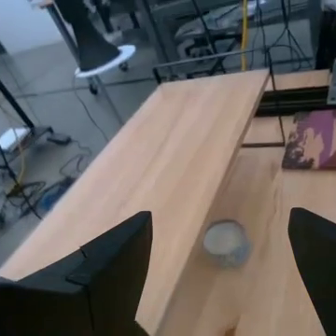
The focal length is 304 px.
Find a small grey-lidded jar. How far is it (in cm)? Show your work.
Location: (225, 243)
Opposite edges: (214, 258), (243, 229)
Size in pixels = √((243 − 214)² + (258 − 229)²) = 41 px
Real size ≈ 5.2 cm
Depth = focal length × real size / size in pixels = 304 × 5.2 / 41 = 38.6 cm
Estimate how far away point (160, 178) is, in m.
0.33
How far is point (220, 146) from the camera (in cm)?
34.0
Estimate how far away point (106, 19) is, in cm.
348.1
